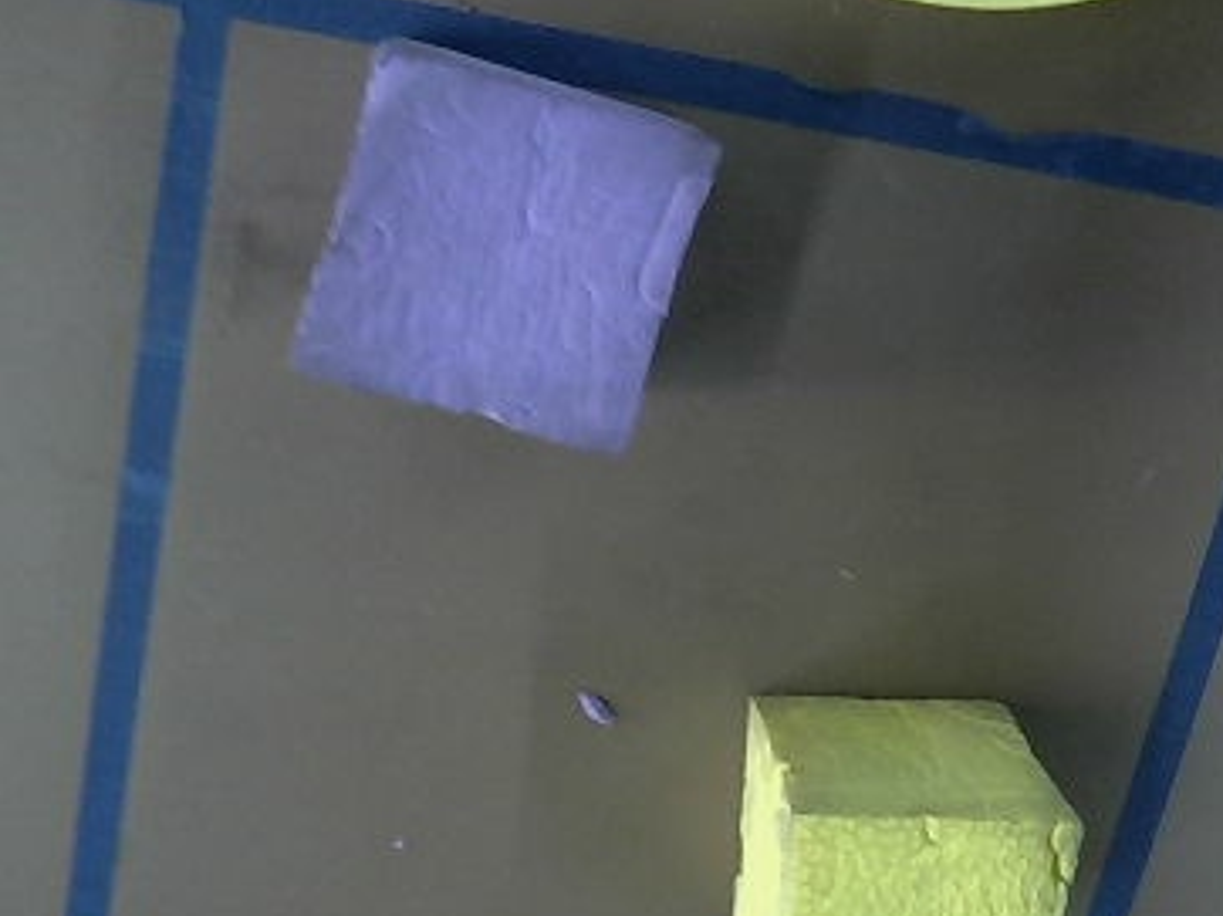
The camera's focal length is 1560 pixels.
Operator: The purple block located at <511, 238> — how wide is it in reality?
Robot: 5.9 centimeters
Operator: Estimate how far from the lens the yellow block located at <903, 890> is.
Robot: 30.3 centimeters
